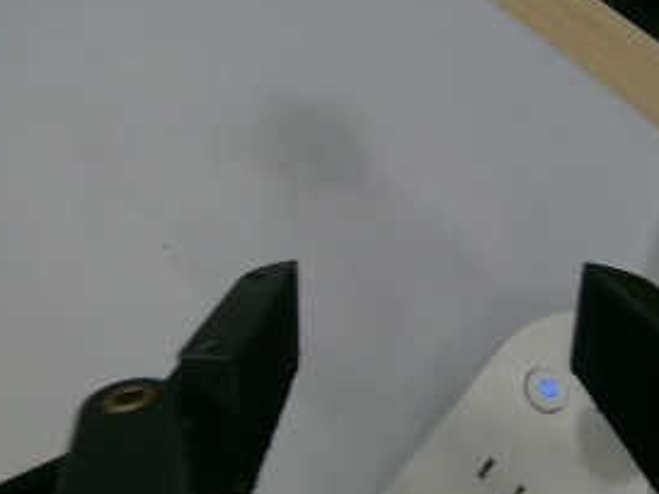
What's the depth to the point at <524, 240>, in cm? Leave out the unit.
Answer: 24
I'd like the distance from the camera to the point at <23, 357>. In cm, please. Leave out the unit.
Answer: 21
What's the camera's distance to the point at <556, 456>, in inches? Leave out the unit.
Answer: 7
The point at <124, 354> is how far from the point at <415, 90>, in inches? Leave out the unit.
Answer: 8
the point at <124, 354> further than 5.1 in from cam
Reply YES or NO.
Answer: YES
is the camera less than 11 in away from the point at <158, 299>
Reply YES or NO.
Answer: YES
